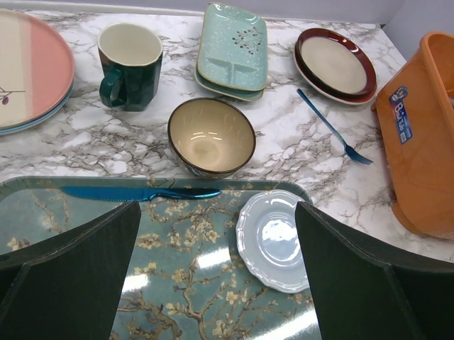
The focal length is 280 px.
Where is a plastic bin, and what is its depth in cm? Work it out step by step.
Pixel: (413, 106)
Opposite edges: (413, 56), (413, 231)
Span in the image = 231 - 56 = 175 px
Physical span ≈ 32.8 cm
Depth = focal length * physical span / span in the image = 280 * 32.8 / 175 = 52.5 cm
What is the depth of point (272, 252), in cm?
39.7
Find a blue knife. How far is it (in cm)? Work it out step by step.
Pixel: (120, 194)
Opposite edges: (65, 193), (215, 196)
Span in the image = sqrt((215 - 65)^2 + (196 - 193)^2) = 150 px
Physical span ≈ 20.3 cm
Depth = focal length * physical span / span in the image = 280 * 20.3 / 150 = 37.9 cm
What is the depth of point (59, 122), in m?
0.412
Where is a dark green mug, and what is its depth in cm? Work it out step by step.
Pixel: (130, 49)
Opposite edges: (130, 23), (130, 110)
Span in the image = 110 - 23 = 87 px
Physical span ≈ 12.5 cm
Depth = focal length * physical span / span in the image = 280 * 12.5 / 87 = 40.2 cm
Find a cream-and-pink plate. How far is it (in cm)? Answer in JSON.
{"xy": [37, 58], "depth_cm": 41.7}
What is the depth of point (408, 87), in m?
0.515
